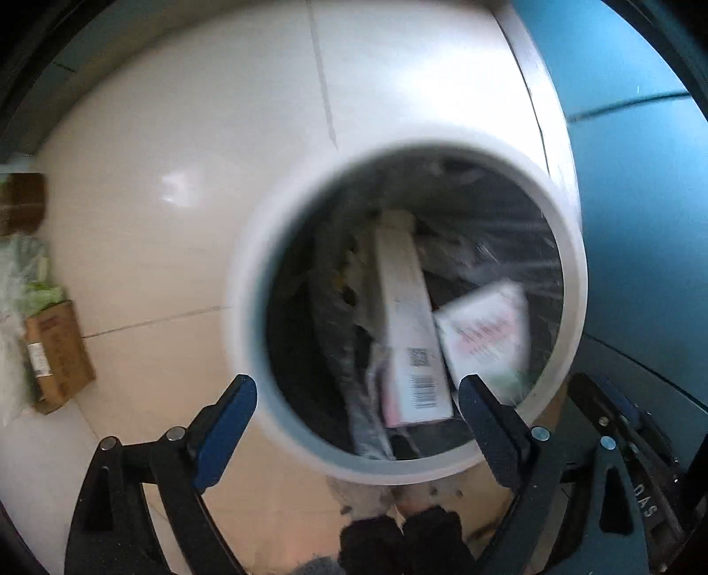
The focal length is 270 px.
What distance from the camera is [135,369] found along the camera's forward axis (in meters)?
0.40

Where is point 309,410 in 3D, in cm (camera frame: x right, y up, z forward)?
(-3.1, -7.8, 17.7)

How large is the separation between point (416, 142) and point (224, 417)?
14.5 cm

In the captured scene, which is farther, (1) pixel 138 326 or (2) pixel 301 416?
(1) pixel 138 326

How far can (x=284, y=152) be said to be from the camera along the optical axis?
0.34 m

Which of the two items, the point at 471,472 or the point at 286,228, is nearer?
the point at 286,228

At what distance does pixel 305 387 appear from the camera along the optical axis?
0.19m

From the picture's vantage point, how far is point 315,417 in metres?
0.18

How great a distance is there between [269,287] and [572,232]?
0.19 meters

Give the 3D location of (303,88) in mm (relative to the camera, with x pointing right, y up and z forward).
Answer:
(-75, 318, 307)

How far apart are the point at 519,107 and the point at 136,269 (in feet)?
2.42

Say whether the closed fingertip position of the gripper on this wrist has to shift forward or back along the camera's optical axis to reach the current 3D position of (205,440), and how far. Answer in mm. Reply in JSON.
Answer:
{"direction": "back", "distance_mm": 64}

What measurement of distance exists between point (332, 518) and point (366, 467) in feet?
1.99

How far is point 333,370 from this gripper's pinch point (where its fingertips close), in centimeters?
10.5

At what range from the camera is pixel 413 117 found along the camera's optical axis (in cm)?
32.8

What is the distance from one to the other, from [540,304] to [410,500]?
0.59m

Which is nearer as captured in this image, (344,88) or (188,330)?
(344,88)

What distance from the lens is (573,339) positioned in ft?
0.50

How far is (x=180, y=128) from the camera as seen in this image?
0.30 meters

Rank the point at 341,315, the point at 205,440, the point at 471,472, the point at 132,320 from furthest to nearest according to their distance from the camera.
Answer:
the point at 471,472, the point at 132,320, the point at 341,315, the point at 205,440

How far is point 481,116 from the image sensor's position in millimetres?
327

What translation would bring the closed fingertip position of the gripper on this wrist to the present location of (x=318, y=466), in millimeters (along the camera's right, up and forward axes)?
(-23, -76, 23)

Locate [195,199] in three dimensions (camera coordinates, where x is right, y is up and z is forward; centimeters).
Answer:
(-24.1, 15.3, 33.9)

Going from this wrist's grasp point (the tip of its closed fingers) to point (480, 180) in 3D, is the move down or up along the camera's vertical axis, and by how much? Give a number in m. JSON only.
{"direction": "up", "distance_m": 0.111}

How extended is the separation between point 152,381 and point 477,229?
1.945ft

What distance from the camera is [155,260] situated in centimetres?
35.5

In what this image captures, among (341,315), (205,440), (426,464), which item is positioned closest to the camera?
(205,440)
